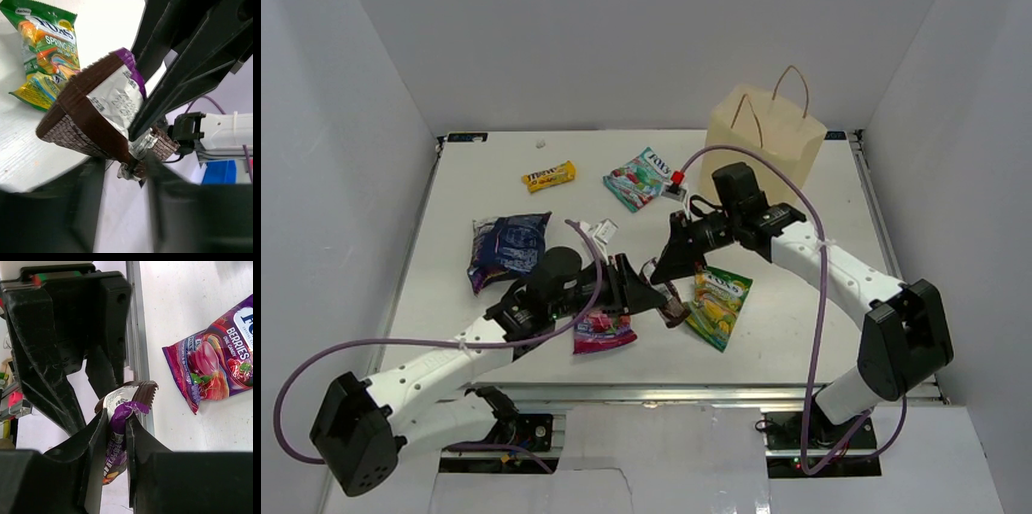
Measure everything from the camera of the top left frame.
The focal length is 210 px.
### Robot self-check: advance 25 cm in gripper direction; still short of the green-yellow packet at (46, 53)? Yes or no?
No.

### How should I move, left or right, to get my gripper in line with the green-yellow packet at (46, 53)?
Going by the photo, left.

